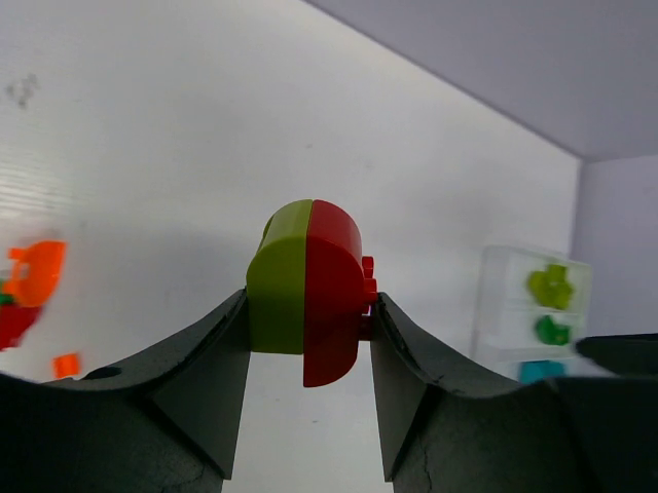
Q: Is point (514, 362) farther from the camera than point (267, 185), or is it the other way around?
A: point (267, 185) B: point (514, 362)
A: B
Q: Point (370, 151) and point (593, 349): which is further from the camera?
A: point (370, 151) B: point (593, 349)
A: A
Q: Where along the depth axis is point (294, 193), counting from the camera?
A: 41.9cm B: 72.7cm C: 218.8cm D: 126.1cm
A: A
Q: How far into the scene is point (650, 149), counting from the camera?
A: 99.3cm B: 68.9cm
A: B
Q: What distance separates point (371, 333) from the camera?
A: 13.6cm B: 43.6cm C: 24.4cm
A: A
